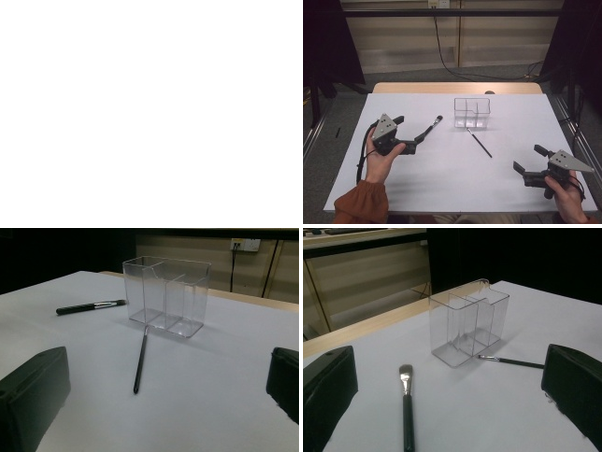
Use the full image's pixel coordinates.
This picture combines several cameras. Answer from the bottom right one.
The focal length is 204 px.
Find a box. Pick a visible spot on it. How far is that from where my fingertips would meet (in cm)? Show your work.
Where the fingertips would meet: at (446, 353), depth ≈ 11.4 cm
Box: at (468, 321), depth ≈ 28.1 cm
Forward = object depth - fingertip depth = 28.1 - 11.4 = 16.7 cm
Right of the fingertips ≈ 4.5 cm
Down from the fingertips ≈ -3.3 cm
Straight-line distance = √(forward² + right² + down²) = √(16.7² + 4.5² + (-3.3)²) = 17.6 cm
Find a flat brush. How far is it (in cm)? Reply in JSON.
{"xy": [406, 407], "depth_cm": 24.5}
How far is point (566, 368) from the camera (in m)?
0.080
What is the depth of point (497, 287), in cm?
59.2
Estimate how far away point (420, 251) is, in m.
1.731
